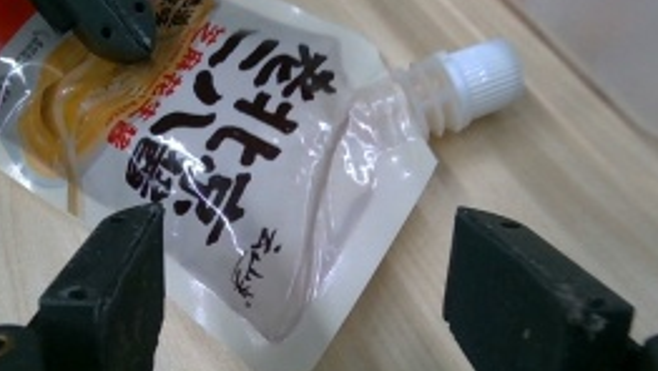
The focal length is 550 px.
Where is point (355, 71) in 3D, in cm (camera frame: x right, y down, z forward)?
(0.7, -3.0, 15.0)

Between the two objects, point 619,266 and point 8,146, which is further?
point 8,146

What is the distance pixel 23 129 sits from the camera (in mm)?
158

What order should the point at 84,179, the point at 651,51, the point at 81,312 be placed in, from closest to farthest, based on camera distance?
1. the point at 81,312
2. the point at 651,51
3. the point at 84,179

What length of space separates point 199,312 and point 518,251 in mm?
78

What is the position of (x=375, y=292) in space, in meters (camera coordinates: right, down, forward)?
(0.011, 0.026, 0.136)

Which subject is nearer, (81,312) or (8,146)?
(81,312)

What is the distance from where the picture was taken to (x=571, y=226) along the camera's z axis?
0.454 feet

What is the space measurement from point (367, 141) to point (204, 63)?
0.166 feet

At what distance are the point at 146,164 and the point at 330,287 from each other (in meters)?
0.06

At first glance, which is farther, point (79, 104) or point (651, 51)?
point (79, 104)

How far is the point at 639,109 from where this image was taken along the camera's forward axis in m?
0.14

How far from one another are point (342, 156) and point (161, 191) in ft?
0.15

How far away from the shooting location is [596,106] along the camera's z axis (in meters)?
0.15

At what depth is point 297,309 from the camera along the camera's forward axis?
0.12m

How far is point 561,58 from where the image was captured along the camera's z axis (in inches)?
6.26

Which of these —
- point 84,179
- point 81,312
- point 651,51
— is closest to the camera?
point 81,312

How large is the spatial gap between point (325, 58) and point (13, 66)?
0.324 feet

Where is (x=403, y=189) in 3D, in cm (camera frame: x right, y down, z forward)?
(1.7, 0.1, 13.3)

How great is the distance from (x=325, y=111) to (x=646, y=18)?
68mm

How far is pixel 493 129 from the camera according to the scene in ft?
0.50

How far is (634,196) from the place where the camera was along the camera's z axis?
0.14m

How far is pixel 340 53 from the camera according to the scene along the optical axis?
15.5 centimetres
